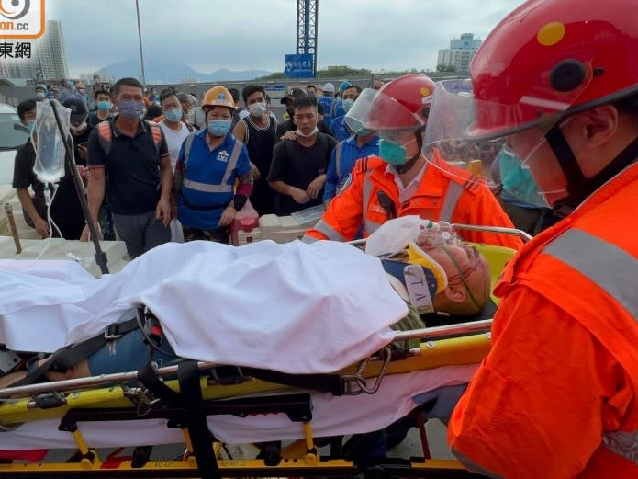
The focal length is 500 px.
As far as I can tell, the red helmet at [401, 104] is 146.1 centimeters from the camera.
The range from the camera to the iv bag is 158.0 centimeters.
Measured in 3D, the distance from the blue face mask at [519, 179] to the iv bag at [50, 142] is 142.2 centimeters.
In camera coordinates, the blue face mask at [519, 179] has a depth of 81.8 centimeters.
The real-world distance between the red helmet at [401, 104] and the spot at pixel [194, 336] is approximately 87.0 centimeters.
